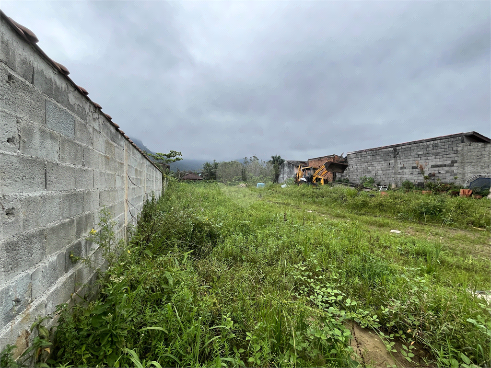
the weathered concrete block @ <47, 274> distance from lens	158.3 cm
